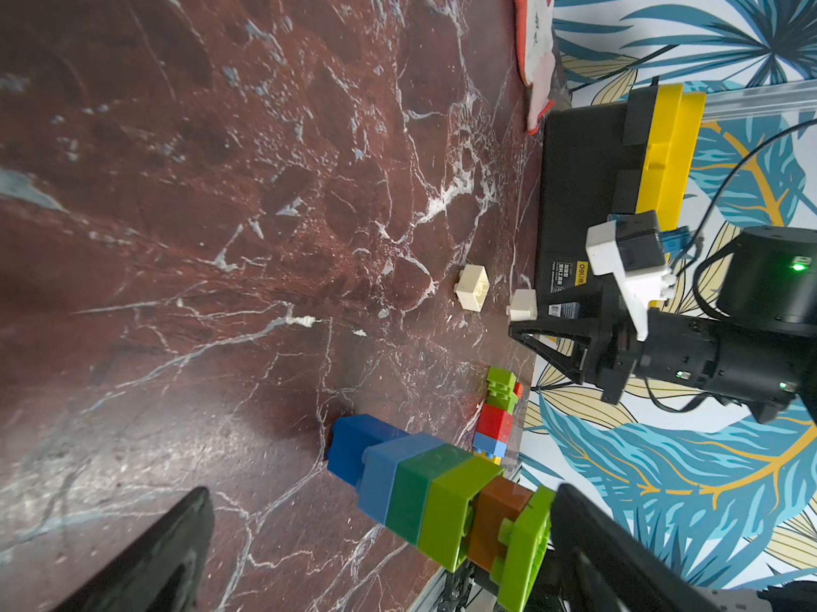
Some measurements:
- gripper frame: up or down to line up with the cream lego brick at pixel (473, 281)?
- Down
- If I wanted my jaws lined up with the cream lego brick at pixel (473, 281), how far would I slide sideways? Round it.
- Right: 9 cm
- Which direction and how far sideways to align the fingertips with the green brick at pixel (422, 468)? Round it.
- Right: 2 cm
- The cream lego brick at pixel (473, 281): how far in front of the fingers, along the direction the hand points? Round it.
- 25 cm
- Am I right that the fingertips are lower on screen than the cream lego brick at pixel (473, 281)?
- Yes
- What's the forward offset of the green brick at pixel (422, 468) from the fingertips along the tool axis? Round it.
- 6 cm
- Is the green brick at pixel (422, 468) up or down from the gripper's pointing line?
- Down
